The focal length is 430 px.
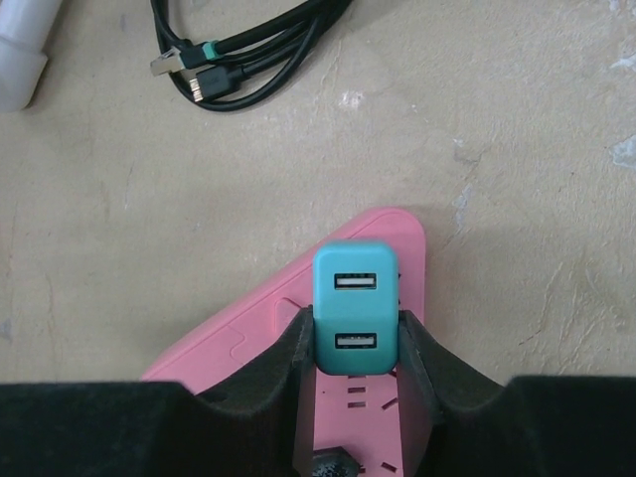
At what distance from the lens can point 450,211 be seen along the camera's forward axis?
0.197m

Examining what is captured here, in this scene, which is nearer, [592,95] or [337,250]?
[337,250]

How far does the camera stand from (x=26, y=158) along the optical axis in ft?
1.052

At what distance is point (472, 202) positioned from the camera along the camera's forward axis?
193mm

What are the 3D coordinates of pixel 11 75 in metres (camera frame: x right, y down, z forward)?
(-0.189, -0.101, 0.289)

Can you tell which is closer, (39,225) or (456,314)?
(456,314)

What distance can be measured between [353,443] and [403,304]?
0.065 m

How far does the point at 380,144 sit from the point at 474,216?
5.8 centimetres

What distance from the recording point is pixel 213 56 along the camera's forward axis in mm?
230

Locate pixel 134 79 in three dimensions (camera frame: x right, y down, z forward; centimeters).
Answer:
(-11.1, -9.7, 27.8)

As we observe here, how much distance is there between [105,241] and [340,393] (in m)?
0.194

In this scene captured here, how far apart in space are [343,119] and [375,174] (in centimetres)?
3.3

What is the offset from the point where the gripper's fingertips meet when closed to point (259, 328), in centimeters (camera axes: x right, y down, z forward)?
(-3.7, 0.8, 2.8)

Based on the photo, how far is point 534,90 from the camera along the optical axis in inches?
7.11

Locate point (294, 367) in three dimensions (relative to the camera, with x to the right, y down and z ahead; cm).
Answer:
(-0.5, 2.8, 9.3)

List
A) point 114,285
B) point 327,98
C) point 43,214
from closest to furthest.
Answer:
point 327,98
point 114,285
point 43,214

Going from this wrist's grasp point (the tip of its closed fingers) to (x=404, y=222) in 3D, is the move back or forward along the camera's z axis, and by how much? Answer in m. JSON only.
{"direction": "forward", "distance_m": 0.019}

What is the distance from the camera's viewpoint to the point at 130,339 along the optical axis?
0.284 metres

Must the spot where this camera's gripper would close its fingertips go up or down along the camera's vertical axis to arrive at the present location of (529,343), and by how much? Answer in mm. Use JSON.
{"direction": "down", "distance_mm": 19}

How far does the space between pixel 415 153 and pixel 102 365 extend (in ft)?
0.790

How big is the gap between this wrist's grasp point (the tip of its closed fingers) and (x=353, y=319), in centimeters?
2.1

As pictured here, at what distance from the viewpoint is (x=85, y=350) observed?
30.0 centimetres

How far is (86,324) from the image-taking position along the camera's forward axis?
30.0 cm

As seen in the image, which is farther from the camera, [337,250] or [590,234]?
[590,234]

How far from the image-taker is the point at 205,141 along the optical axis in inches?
10.07

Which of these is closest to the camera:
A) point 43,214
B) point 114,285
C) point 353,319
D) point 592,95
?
point 353,319

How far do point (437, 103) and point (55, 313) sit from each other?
285 millimetres
